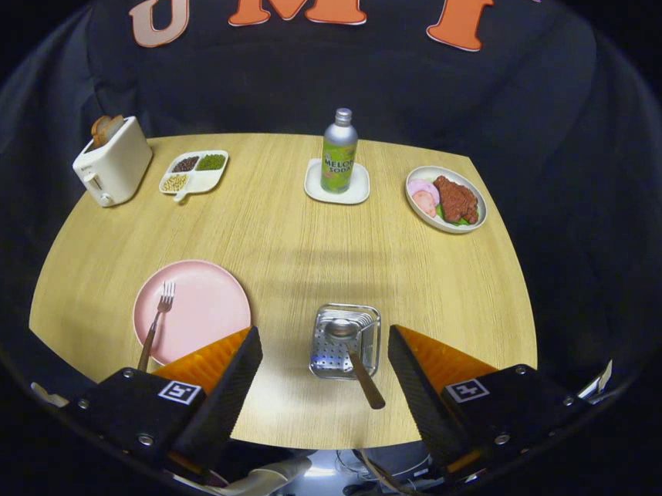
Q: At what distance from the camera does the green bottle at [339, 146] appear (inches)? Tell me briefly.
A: About 15.5 inches.
